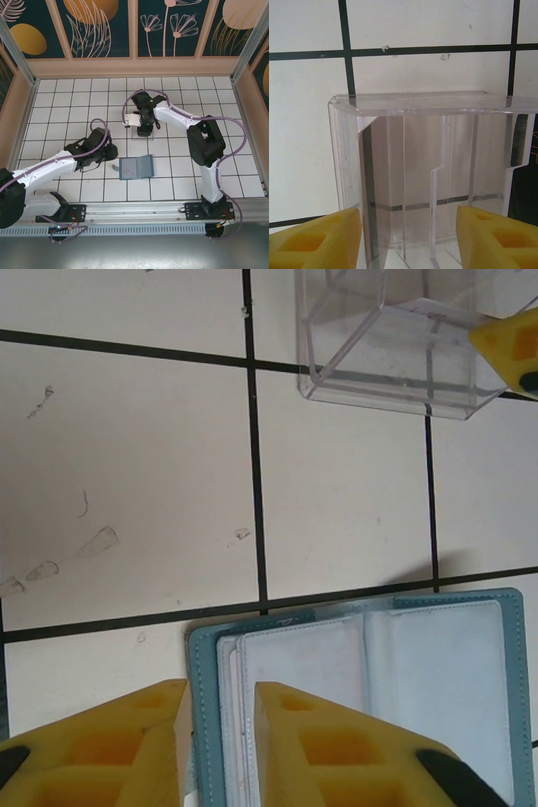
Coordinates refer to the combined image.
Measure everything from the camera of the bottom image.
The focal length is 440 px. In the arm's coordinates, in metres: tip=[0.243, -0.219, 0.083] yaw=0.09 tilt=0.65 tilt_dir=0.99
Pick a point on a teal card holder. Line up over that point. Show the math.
Teal card holder: at (448, 684)
Where the gripper would land: (133, 640)
Offset right in the image ~ 0.142 m
Offset up in the image ~ -0.029 m
Image right, in the arm's axes = (cos(yaw), sin(yaw)) = (cos(0.09), sin(0.09)) = (0.996, 0.090)
Image up, in the arm's axes = (-sin(yaw), cos(yaw)) = (-0.090, 0.996)
Move = offset right * image right + offset up * image up = 0.142 * (0.996, 0.090) + (-0.029) * (-0.090, 0.996) = (0.144, -0.016) m
New position = tip + move = (0.243, -0.219) + (0.144, -0.016) = (0.387, -0.235) m
Length of the move = sqrt(0.144**2 + (-0.016)**2) = 0.145 m
Already lined up (within 0.02 m)? 0.145 >= 0.02, so no
